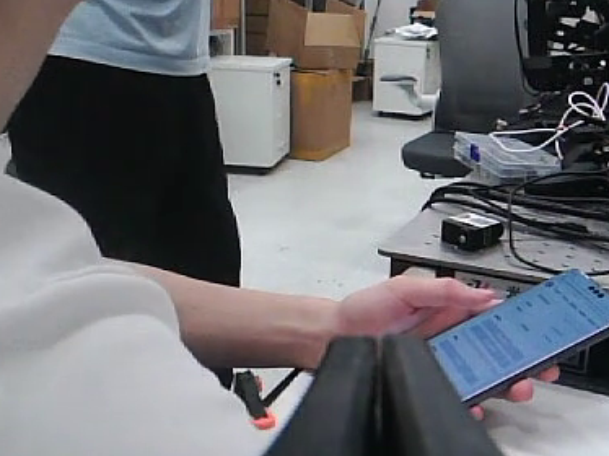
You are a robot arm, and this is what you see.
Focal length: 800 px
the surface at (520,5) depth estimate	43.5 inches
d(the surface at (582,39), the surface at (520,35))	3.5 inches
farther item, the surface at (503,285) vs the surface at (520,35)	the surface at (520,35)
